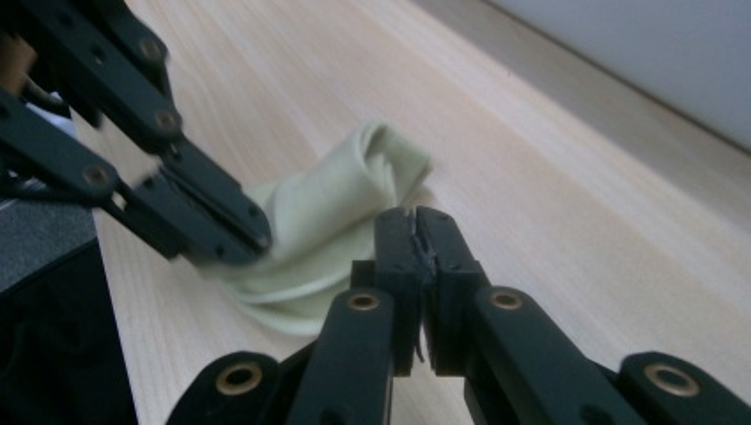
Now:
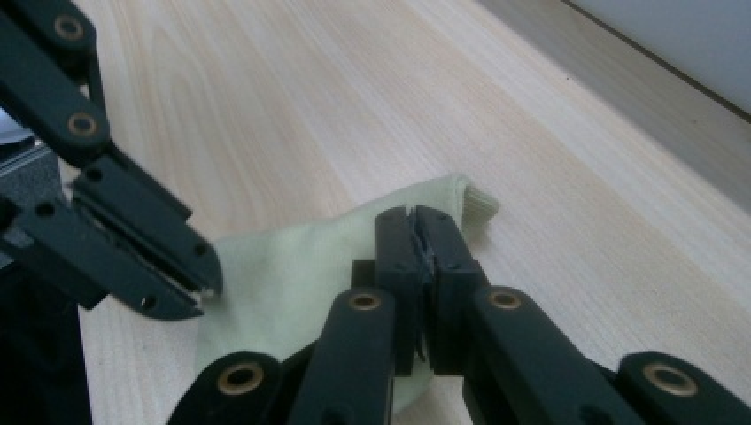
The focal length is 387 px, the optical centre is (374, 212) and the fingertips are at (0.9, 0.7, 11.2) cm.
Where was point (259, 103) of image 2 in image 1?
[254, 108]
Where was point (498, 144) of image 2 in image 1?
[453, 128]
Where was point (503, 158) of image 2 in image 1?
[457, 139]
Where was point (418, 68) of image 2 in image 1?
[386, 71]
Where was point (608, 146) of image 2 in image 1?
[540, 124]
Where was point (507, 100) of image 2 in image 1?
[460, 93]
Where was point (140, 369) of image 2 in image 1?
[164, 323]
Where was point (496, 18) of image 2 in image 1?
[451, 30]
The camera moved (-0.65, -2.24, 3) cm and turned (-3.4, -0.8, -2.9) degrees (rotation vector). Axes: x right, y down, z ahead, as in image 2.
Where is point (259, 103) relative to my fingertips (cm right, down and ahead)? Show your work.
In image 1: (254, 108)
Lens distortion: small
With the camera's turn undone = (254, 108) rotated by (3.4, 0.8, 2.9) degrees = (264, 78)
Shift in y = 78 − 103 = -25 px
Pixels from centre = 78 − 212 = -134 px
Depth = (focal length × move down − pixels from centre × move ahead) / shift = (387 × (-2.24) − (-134) × 3) / (-25) = (-866.88 − (-402)) / (-25) = -464.88 / (-25) = 18.6 cm
Right of the camera = (x − centre x) × depth / focal length = (259 − 374) × 18.6 / 387 = -5.5 cm
Down from the camera = (y − centre y) × depth / focal length = (103 − 212) × 18.6 / 387 = -5.2 cm
Offset = (right, down, depth) − fingertips = (-5.5, -5.2, 18.6) − (0.9, 0.7, 11.2) = (-6.4, -5.9, 7.4) cm
Between the fingers? no
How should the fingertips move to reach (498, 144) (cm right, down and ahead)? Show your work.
In image 1: (453, 128)
Lens distortion: small
With the camera's turn undone = (453, 128) rotated by (3.4, 0.8, 2.9) degrees = (465, 108)
Shift in y = 108 − 144 = -36 px
Pixels from centre = 108 − 212 = -104 px
Depth = (focal length × move down − pixels from centre × move ahead) / shift = (387 × (-2.24) − (-104) × 3) / (-36) = (-866.88 − (-312)) / (-36) = -554.88 / (-36) = 15.4 cm
Right of the camera = (x − centre x) × depth / focal length = (498 − 374) × 15.4 / 387 = 4.9 cm
Down from the camera = (y − centre y) × depth / focal length = (144 − 212) × 15.4 / 387 = -2.7 cm
Offset = (right, down, depth) − fingertips = (4.9, -2.7, 15.4) − (0.9, 0.7, 11.2) = (4.0, -3.4, 4.2) cm
Between the fingers? no
